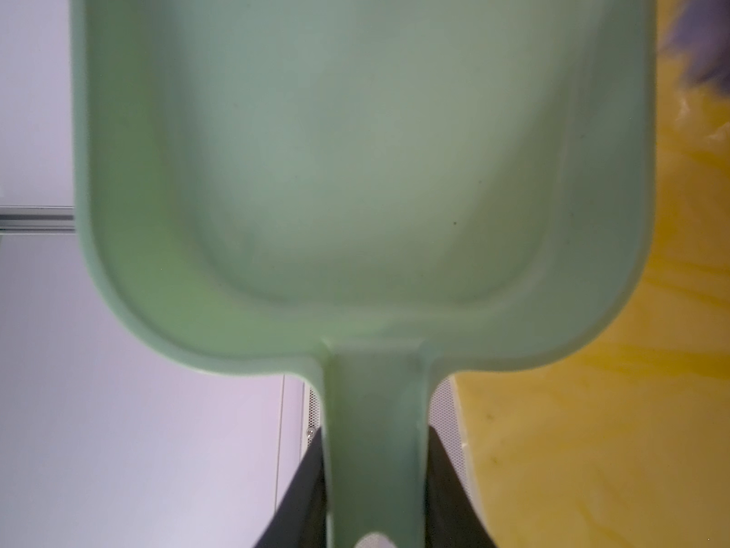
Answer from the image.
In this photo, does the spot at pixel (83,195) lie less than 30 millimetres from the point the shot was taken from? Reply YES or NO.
NO.
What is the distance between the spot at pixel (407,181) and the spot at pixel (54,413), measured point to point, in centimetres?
About 65.8 centimetres.
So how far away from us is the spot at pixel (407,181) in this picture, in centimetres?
About 9.6 centimetres.
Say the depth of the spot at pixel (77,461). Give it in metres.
About 0.471 metres.
